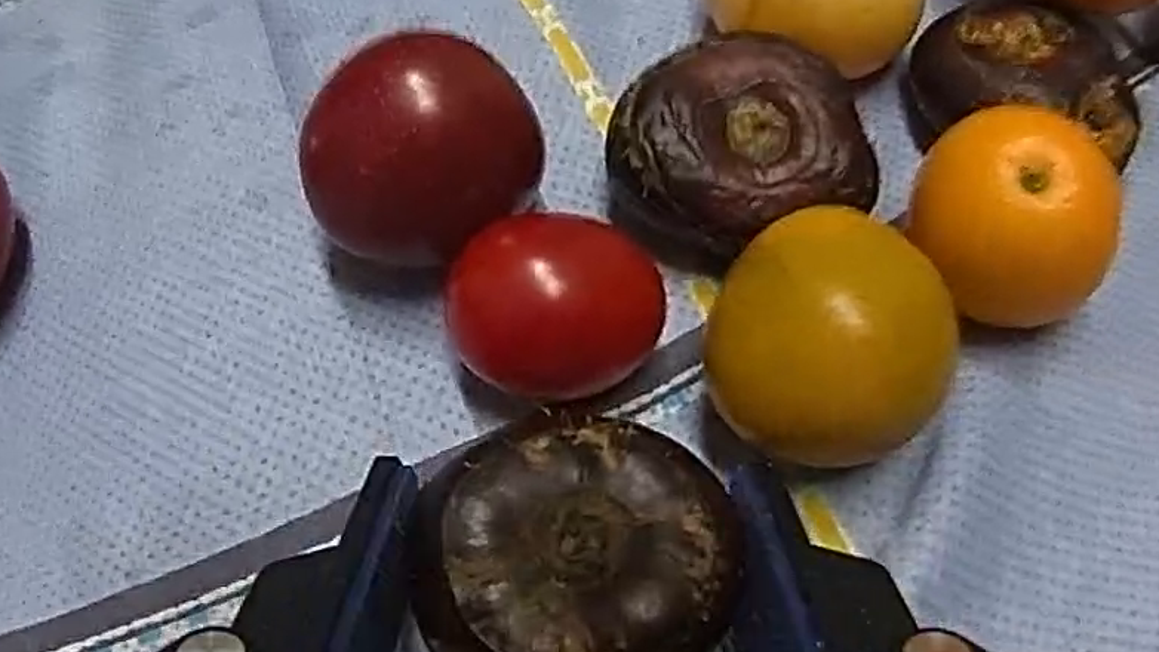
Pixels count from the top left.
1. Would it be a mistake to describe the red fruit seen at (421, 144) as being to the right of the small orange fruit seen at (1014, 197) in this photo?
a) yes
b) no
a
2. If the image were rotated 180 degrees, which side of the red fruit seen at (421, 144) would the small orange fruit seen at (1014, 197) be on, right or left?
a) left
b) right
a
3. Reading the photo row by row from the bottom, which of the dark round fruit seen at (578, 557) or the red fruit seen at (421, 144) would you reach first?
a) the red fruit
b) the dark round fruit
b
